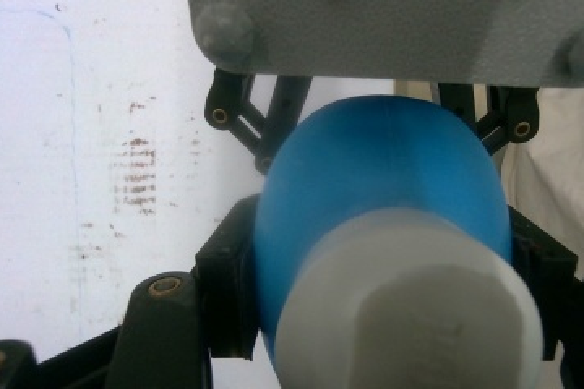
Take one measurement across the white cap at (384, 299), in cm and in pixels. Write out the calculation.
Physical span ≈ 3.8 cm
Edges: (287, 299), (531, 299)
Span in pixels = 531 − 287 = 244 px
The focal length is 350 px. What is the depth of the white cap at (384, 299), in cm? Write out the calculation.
Depth = focal length × physical span / span in pixels = 350 × 3.8 / 244 = 5.5 cm
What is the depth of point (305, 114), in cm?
33.1
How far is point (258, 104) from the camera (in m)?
0.329
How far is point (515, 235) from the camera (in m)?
0.082
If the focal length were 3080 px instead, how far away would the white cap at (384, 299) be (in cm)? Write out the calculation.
Depth = focal length × physical span / span in pixels = 3080 × 3.8 / 244 = 48.0 cm
